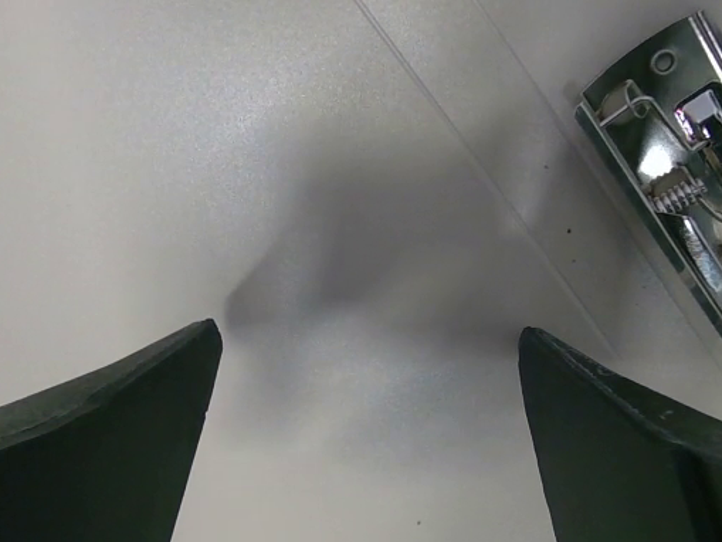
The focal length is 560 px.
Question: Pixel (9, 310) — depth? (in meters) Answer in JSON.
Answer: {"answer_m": 0.175}

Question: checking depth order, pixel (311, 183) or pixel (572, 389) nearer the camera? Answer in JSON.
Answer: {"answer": "pixel (572, 389)"}

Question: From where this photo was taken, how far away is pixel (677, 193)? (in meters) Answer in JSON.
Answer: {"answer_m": 0.124}

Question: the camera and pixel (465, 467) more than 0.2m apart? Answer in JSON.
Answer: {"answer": false}

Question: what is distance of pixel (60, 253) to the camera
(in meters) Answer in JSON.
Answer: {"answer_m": 0.164}

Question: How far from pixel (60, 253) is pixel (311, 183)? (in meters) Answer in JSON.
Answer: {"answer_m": 0.079}

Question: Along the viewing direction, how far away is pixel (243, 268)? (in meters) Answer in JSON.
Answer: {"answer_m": 0.156}

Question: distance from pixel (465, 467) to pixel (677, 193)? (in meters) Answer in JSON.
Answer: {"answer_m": 0.099}

